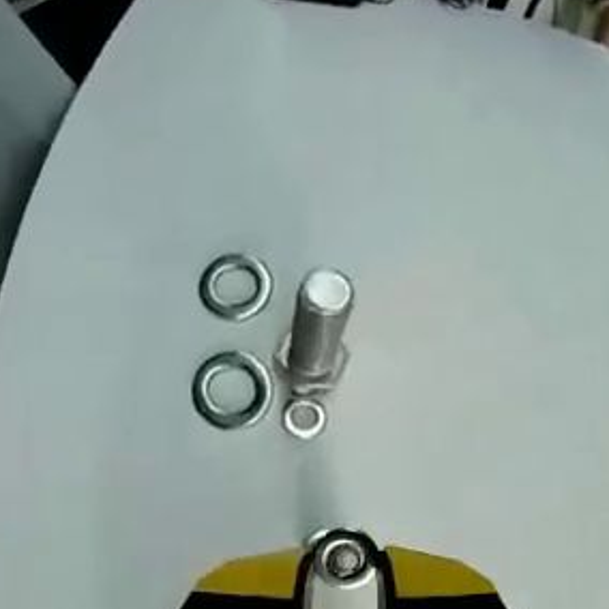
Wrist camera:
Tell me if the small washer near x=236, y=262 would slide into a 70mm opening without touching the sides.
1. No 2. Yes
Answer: 2
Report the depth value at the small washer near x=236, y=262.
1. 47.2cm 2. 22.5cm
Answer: 2
